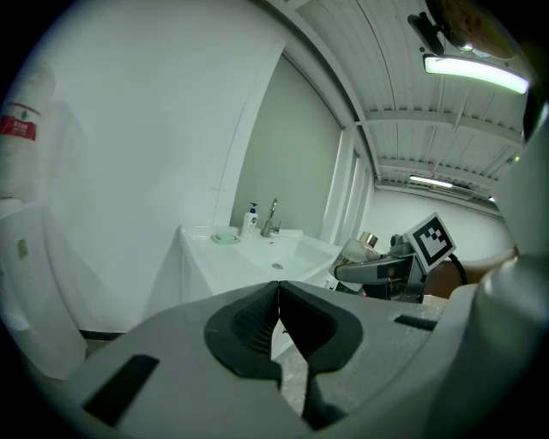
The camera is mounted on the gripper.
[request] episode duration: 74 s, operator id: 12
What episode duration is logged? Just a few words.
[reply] 74 s
[request] Checking: how far is the counter seen at (218, 256) from my camera right now? Use a full sentence.
[reply] The estimated depth of the counter seen at (218, 256) from the camera is 471 millimetres.
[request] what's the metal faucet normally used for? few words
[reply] Running water into the sink
[request] Now find how far the spot at (281, 204) is from the counter seen at (218, 256). Use a full sentence.
[reply] Measured in 3D, the distance from the counter seen at (218, 256) to the spot at (281, 204) is 850 millimetres.
[request] Does the bottle seen at (355, 251) lie farther from the camera than the green soap dish seen at (226, 238)? Reply YES or NO.
[reply] NO
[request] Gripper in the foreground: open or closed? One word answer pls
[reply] Closed
[request] How much farther than the spot at (184, 175) is the spot at (334, 226) from the camera? Use a full sentence.
[reply] The range offset of the spot at (334, 226) beyond the spot at (184, 175) is 1420 millimetres.
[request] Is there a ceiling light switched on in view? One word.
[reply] Yes
